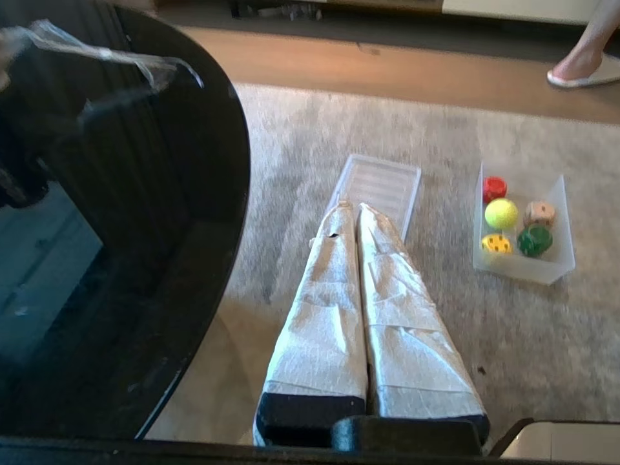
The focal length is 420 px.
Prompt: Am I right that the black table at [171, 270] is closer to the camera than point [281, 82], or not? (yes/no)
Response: yes

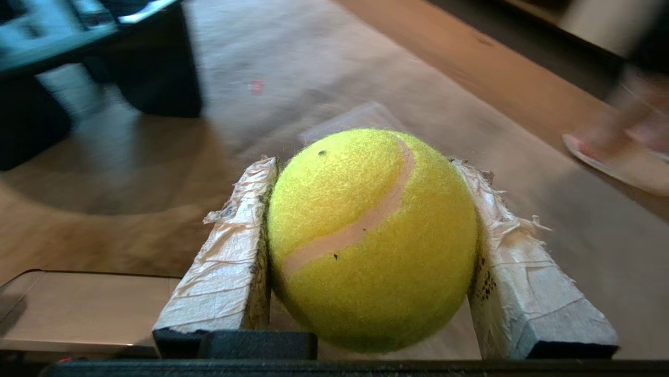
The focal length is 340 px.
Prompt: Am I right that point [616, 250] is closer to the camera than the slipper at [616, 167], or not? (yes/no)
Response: yes

